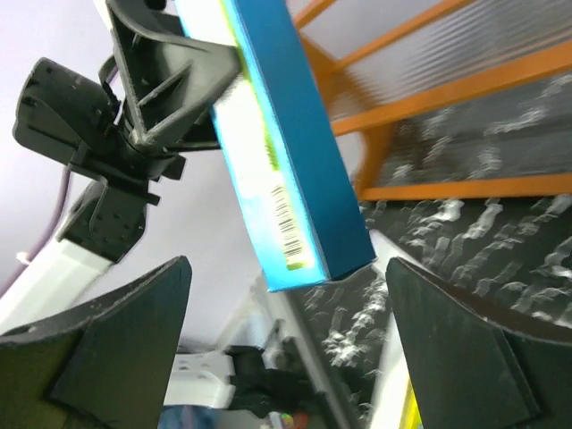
[INFO] pixel x=268, y=168 distance to camera: 0.166 metres
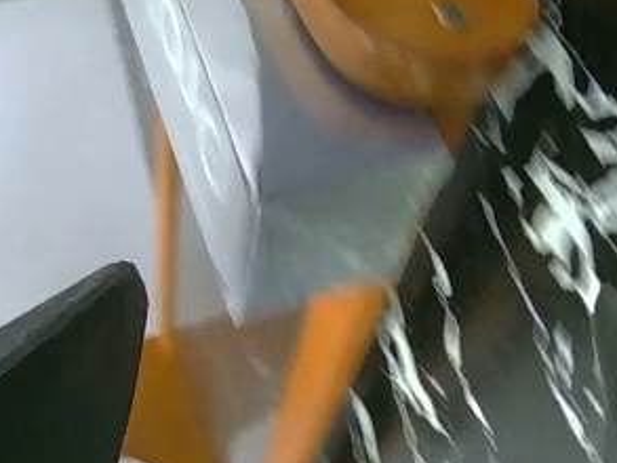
[INFO] pixel x=544, y=89 distance to camera: 0.154 metres
